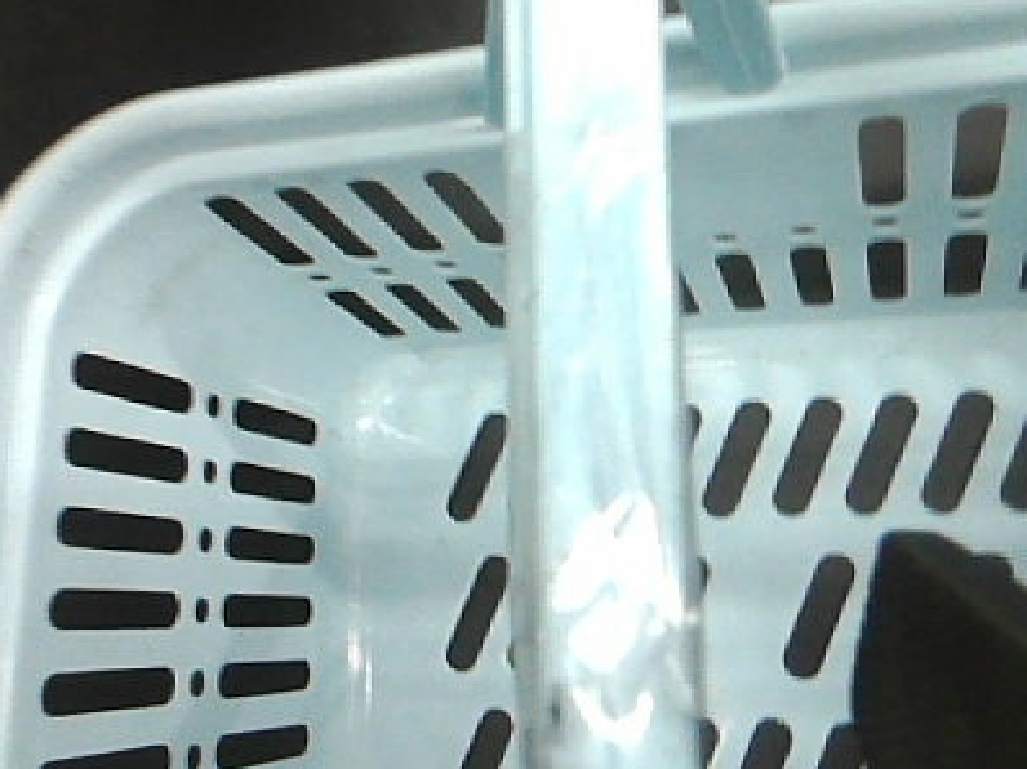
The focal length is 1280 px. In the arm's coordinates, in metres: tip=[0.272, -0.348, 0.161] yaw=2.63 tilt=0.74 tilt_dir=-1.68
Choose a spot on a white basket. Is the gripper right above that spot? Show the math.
White basket: pixel (974, 256)
Going straight down, the gripper lands at: (706, 666)
Offset right in the picture ~ 0.071 m
Offset up in the picture ~ 0.089 m
Picture right, in the arm's axes = (cos(yaw), sin(yaw)) = (cos(2.63), sin(2.63)) = (-0.872, 0.490)
Picture up, in the arm's axes = (-sin(yaw), cos(yaw)) = (-0.490, -0.872)
Move = offset right * picture right + offset up * picture up = 0.071 * (-0.872, 0.490) + 0.089 * (-0.490, -0.872) = (-0.106, -0.043) m
Goal = tip + move = (0.272, -0.348) + (-0.106, -0.043) = (0.166, -0.391) m
Length of the move = sqrt((-0.106)**2 + (-0.043)**2) = 0.114 m
Lined up (within 0.02 m)? 0.114 >= 0.02, so no
